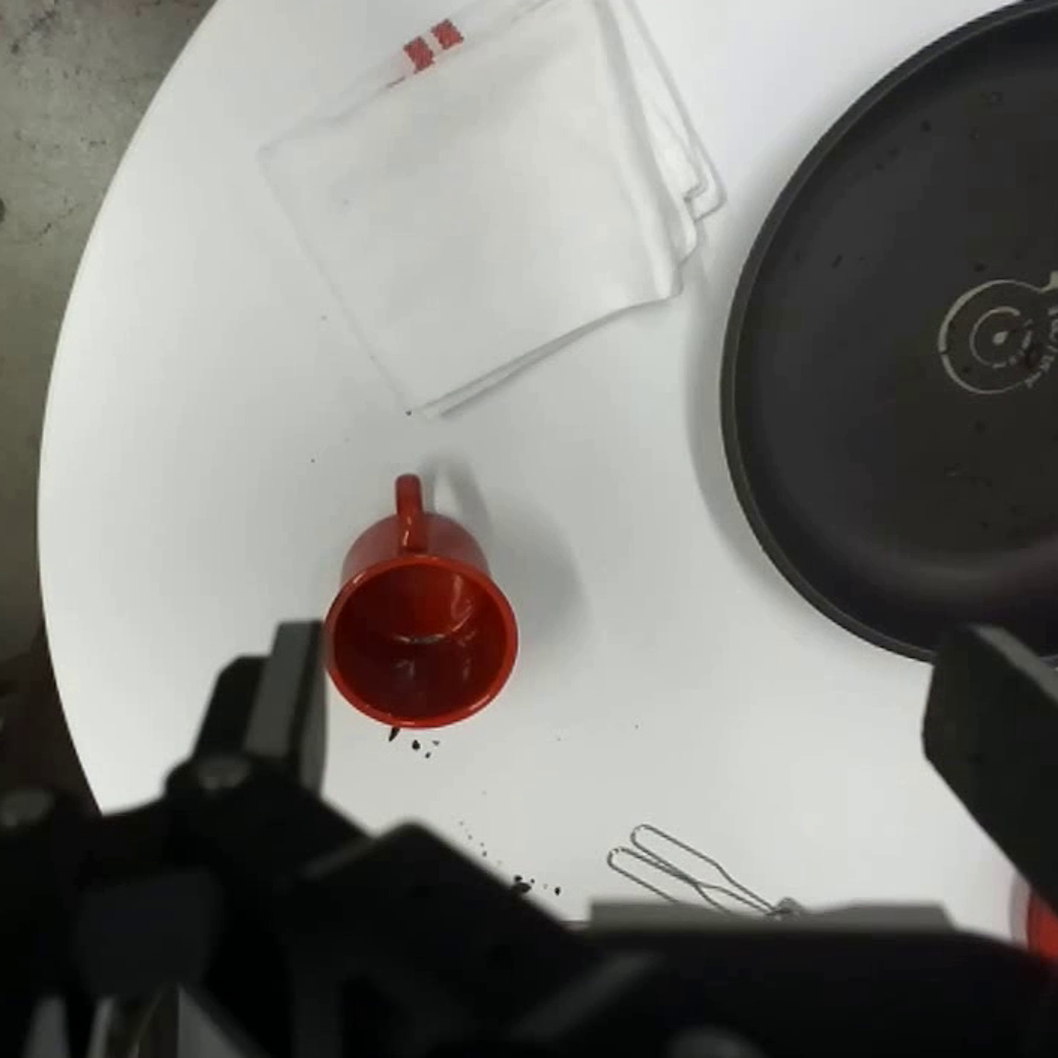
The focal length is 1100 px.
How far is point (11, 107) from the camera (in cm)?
117.0
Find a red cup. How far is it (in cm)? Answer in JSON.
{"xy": [423, 642], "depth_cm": 58.6}
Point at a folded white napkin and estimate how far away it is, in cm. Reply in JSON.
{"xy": [489, 223], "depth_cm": 51.0}
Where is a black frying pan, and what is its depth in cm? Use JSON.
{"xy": [1046, 328], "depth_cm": 54.6}
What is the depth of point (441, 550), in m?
0.508
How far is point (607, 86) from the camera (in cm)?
48.7
